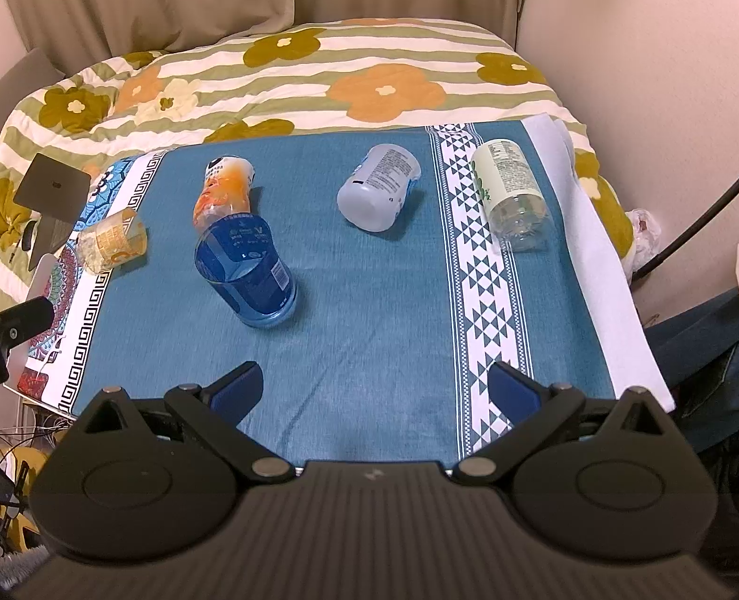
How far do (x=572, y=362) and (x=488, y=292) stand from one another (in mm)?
103

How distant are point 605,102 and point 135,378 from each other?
45.19 inches

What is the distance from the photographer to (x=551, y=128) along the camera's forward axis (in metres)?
0.383

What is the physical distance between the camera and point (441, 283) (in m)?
0.320

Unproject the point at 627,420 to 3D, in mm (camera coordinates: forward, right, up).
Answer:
(66, 64, -31)

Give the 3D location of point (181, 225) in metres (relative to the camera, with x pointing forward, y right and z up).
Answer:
(0.368, -0.223, 0.086)

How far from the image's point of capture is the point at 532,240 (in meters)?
0.319

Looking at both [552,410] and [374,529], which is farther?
[552,410]

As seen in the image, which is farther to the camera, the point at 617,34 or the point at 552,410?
the point at 617,34

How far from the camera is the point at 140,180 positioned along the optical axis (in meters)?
0.413

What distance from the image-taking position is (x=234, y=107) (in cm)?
78.1

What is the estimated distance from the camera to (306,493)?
51 millimetres

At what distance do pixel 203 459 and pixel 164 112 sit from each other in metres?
1.126

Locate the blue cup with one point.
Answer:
(246, 275)

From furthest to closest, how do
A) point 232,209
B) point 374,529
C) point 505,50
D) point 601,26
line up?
point 505,50 → point 601,26 → point 232,209 → point 374,529

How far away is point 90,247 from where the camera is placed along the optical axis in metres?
0.299

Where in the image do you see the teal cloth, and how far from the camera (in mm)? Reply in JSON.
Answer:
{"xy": [368, 322], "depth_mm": 307}

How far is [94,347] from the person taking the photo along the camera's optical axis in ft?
0.996

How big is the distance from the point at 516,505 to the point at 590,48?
1.136m
